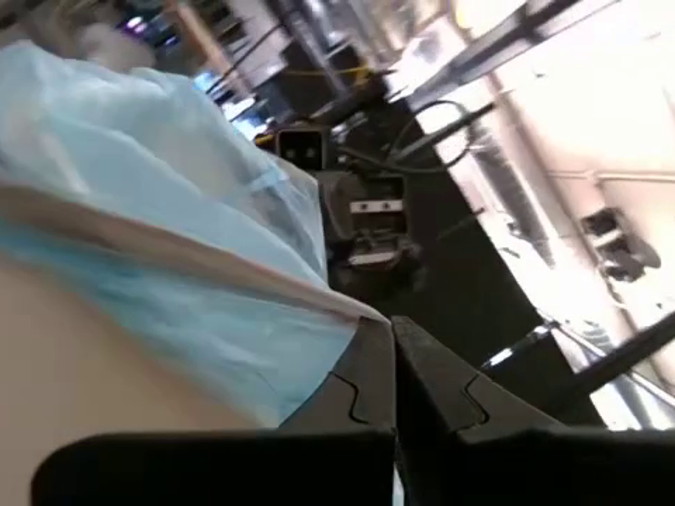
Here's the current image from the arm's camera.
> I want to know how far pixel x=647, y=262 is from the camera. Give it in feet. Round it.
12
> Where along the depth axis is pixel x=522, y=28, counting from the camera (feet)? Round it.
7
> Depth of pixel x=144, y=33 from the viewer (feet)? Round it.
8
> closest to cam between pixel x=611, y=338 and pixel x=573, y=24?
pixel x=573, y=24
